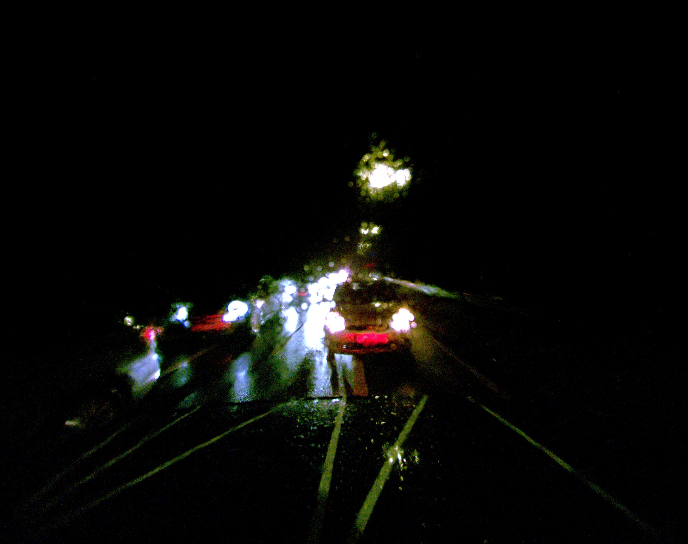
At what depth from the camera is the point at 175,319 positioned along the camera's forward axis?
18.2ft

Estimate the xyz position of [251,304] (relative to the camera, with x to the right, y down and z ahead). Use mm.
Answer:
(-2514, 800, 6473)

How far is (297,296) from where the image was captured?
1353cm

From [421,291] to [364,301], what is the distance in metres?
6.78

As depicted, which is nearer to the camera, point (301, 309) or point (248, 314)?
point (248, 314)

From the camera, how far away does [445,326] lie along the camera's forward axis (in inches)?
269

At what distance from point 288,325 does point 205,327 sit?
2.84m

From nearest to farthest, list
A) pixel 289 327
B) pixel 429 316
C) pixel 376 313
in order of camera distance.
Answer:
pixel 376 313, pixel 289 327, pixel 429 316

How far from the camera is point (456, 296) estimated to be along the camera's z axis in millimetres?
7875

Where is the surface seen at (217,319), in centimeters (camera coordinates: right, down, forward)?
(-297, 103, 560)

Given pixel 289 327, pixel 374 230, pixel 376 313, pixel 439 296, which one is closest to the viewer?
pixel 376 313

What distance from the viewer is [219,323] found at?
18.3 feet

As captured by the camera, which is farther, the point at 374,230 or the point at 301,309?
the point at 374,230

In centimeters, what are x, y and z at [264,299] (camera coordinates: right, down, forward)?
(-236, 73, 707)

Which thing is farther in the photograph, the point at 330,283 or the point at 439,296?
the point at 330,283

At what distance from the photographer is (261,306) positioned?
6.82 metres

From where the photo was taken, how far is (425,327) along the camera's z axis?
6982 mm

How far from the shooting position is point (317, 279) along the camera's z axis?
50.0 feet

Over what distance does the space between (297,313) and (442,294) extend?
775 centimetres

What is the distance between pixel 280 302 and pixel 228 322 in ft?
10.2

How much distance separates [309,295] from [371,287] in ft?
28.4

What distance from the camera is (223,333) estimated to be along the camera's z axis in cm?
559

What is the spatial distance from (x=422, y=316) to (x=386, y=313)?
170 inches
